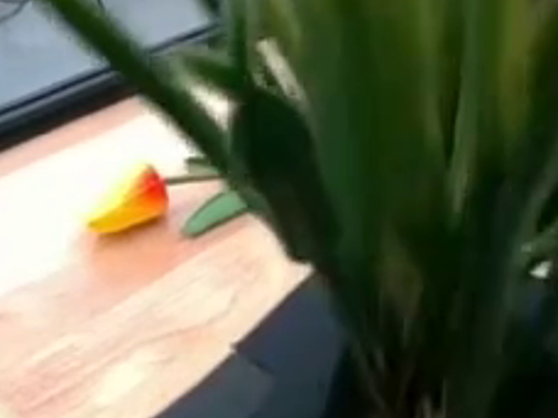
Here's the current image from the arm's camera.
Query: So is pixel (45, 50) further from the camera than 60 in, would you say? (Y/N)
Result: Y.
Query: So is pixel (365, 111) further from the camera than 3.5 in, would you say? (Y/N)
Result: N.
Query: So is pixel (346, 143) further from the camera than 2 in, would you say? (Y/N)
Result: Y.
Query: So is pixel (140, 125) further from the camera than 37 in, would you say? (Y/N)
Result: N.
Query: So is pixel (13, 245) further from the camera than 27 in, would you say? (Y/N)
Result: N.
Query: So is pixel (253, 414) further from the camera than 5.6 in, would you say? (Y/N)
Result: N.
